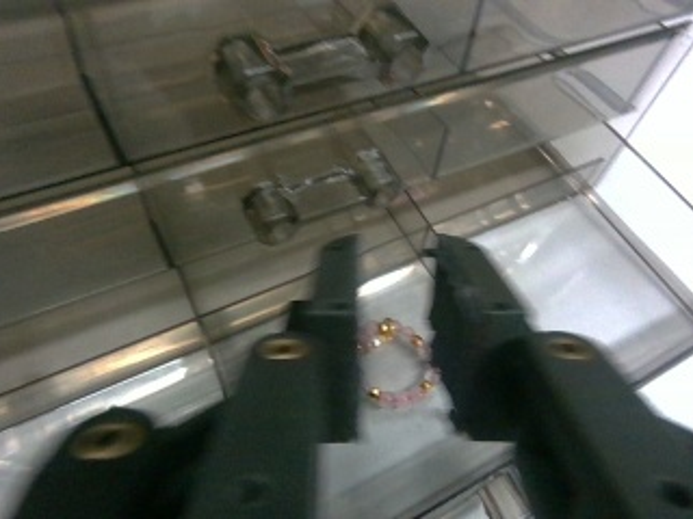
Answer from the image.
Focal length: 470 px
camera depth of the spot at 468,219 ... 0.169 metres.
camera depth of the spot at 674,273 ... 0.161 metres.
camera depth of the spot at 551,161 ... 0.185 metres.
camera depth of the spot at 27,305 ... 0.100 metres.
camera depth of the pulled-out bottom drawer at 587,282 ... 0.159 metres.
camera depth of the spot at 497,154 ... 0.134 metres.
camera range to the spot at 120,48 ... 0.067 metres.
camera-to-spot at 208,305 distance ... 0.142 metres.
